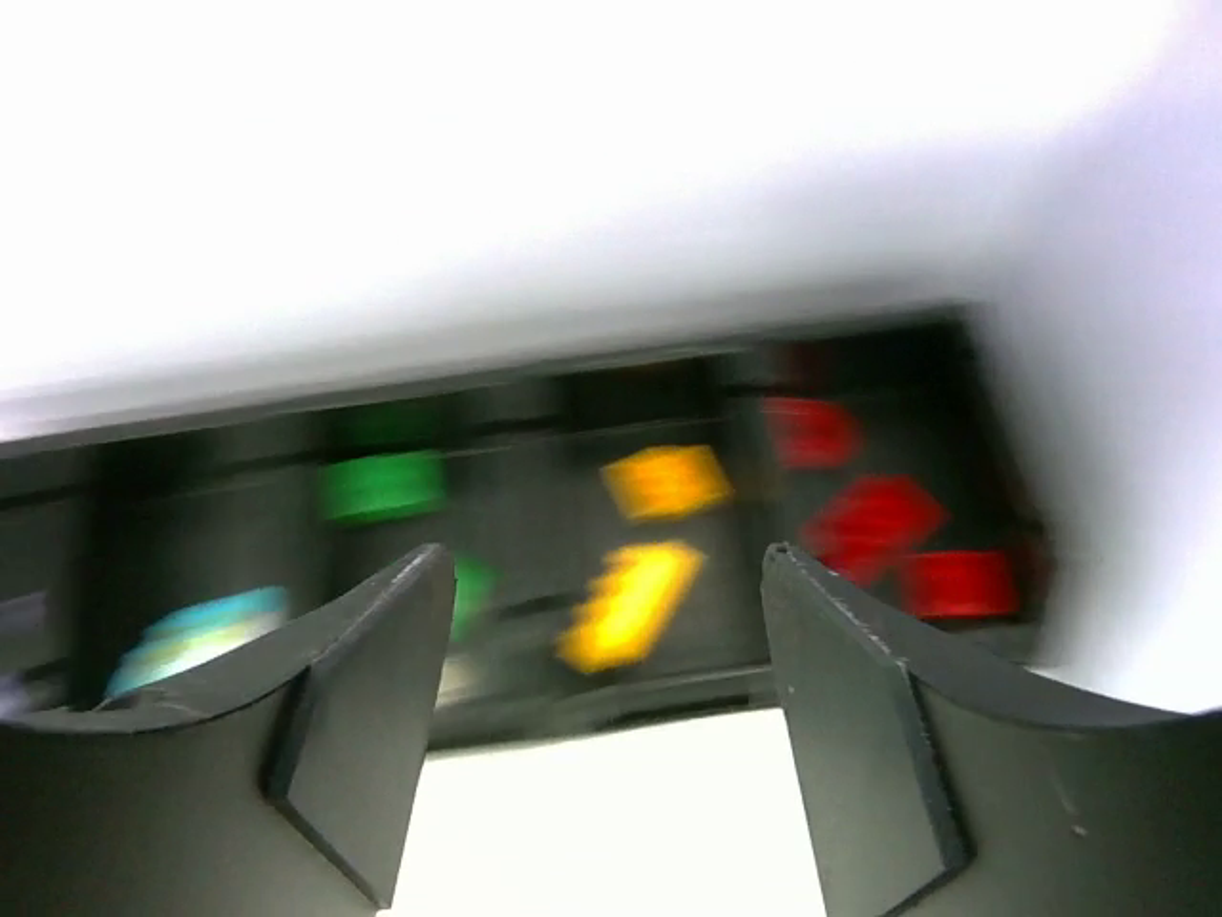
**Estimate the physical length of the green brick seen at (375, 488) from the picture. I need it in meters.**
My estimate is 0.061 meters.

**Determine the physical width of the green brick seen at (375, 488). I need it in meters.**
roughly 0.035 meters

